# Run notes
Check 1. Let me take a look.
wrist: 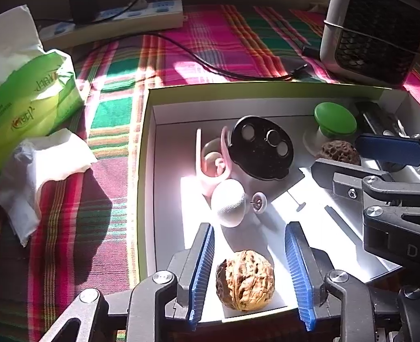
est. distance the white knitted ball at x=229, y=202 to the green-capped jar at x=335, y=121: 0.095 m
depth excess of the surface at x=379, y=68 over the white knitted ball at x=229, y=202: 0.085 m
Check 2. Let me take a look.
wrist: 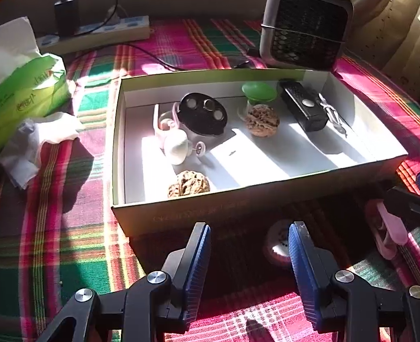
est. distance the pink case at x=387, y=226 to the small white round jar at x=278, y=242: 0.085 m
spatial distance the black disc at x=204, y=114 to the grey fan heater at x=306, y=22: 0.192 m
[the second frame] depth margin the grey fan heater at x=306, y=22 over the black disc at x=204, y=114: 0.045 m
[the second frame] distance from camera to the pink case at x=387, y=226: 0.143 m
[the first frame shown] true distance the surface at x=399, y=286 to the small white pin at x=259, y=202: 0.110 m
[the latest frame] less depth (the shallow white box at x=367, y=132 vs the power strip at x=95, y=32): The shallow white box
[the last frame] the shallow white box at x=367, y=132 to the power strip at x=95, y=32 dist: 0.433 m
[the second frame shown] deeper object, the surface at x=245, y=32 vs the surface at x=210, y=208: The surface at x=245, y=32
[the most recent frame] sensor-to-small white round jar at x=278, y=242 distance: 0.142 m
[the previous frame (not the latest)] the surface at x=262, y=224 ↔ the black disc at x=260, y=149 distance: 0.047 m
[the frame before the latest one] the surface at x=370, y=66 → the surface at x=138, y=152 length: 0.251 m
